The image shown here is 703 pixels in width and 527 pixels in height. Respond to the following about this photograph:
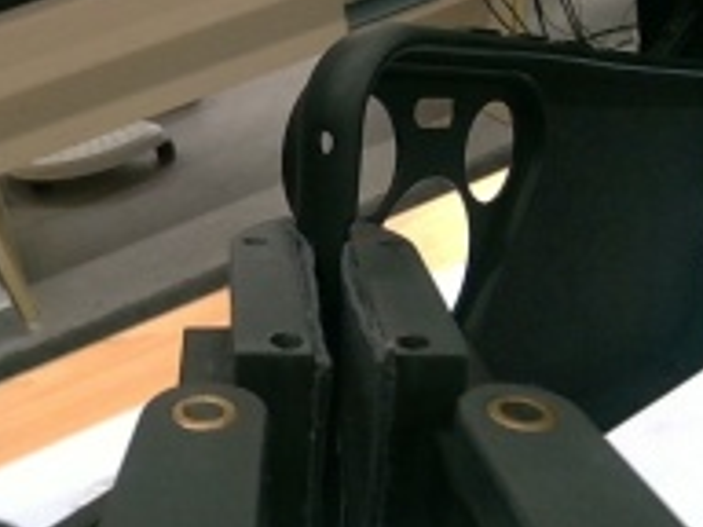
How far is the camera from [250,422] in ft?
0.232

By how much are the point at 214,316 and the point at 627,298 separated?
0.379 meters

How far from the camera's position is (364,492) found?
0.277 feet

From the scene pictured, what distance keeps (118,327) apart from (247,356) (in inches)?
59.01

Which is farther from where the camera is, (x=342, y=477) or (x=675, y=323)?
(x=675, y=323)

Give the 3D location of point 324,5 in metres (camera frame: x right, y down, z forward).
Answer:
(-0.056, -0.494, 1.512)

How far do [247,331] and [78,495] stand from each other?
35.9 cm

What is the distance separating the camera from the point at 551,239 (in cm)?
14.3

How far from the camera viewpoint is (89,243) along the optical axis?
5.696 ft

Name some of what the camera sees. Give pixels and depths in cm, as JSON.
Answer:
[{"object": "case", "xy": [594, 225], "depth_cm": 15.2}]

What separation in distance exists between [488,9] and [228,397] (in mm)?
1702

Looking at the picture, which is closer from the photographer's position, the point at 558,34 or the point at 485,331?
the point at 485,331

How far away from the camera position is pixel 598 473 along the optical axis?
67 mm

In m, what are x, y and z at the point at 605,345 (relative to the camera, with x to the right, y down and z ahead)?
(0.050, 0.016, 0.168)

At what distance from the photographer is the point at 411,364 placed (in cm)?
7.9

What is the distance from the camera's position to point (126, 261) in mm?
1668

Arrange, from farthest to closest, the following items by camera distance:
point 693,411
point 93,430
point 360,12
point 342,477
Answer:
point 360,12 → point 93,430 → point 693,411 → point 342,477

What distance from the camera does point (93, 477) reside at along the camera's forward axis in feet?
1.328
